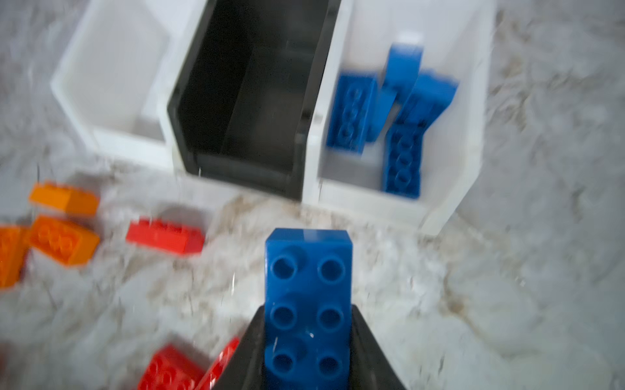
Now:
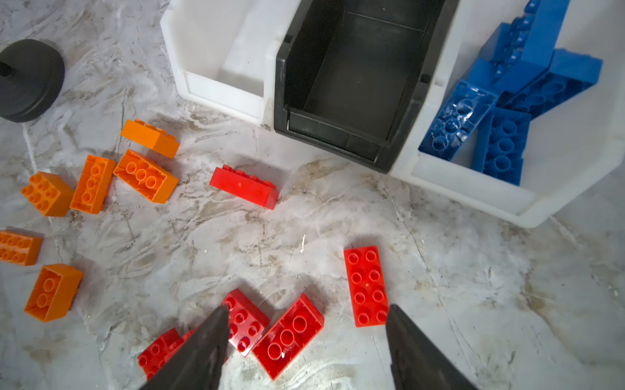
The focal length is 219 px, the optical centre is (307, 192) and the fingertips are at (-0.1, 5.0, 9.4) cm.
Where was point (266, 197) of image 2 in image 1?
[185, 243]
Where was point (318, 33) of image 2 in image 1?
[219, 76]
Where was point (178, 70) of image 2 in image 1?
[81, 129]
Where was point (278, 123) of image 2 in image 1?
[189, 167]
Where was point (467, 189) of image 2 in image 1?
[370, 208]
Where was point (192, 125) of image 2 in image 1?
[113, 176]
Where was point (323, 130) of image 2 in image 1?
[233, 168]
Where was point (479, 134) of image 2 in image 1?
[384, 151]
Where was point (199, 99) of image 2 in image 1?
[112, 152]
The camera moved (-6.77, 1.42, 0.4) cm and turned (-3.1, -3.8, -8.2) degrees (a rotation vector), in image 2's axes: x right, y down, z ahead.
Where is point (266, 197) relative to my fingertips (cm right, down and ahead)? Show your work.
Same point in image 1: (185, 243)
Lens distortion: small
Without the rotation = (185, 243) rotated by (3.1, 3.8, 8.2) degrees = (199, 213)
Parallax in x = 199 - 266 = -67 px
Pixels from centre = 199 - 307 = -108 px
Depth = (focal length * move right - pixels from centre * move ahead) / parallax = (219 * (-6.77) - (-108) * 0.4) / (-67) = (-1482.63 - (-43.2)) / (-67) = -1439.43 / (-67) = 21.5 cm
Right of the camera = (x - centre x) * depth / focal length = (266 - 307) * 21.5 / 219 = -4.0 cm
Down from the camera = (y - centre y) * depth / focal length = (197 - 192) * 21.5 / 219 = 0.5 cm
From the fingertips = (right, down, depth) - fingertips = (-4.0, 0.5, 21.5) - (-0.1, 5.0, 9.4) = (-3.9, -4.5, 12.1) cm
Is that point where the fingertips would close? no
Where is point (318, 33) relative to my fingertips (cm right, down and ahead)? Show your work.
Same point in image 1: (219, 76)
Lens distortion: small
Without the rotation = (219, 76) rotated by (3.1, 3.8, 8.2) degrees = (251, 53)
Parallax in x = 251 - 318 = -67 px
Pixels from centre = 251 - 307 = -56 px
Depth = (focal length * move right - pixels from centre * move ahead) / parallax = (219 * (-6.77) - (-56) * 0.4) / (-67) = (-1482.63 - (-22.4)) / (-67) = -1460.23 / (-67) = 21.8 cm
Right of the camera ≈ 1.1 cm
Down from the camera ≈ -14.9 cm
From the fingertips = (right, down, depth) - fingertips = (1.1, -14.9, 21.8) - (-0.1, 5.0, 9.4) = (1.2, -19.9, 12.4) cm
Is that point where the fingertips would close? no
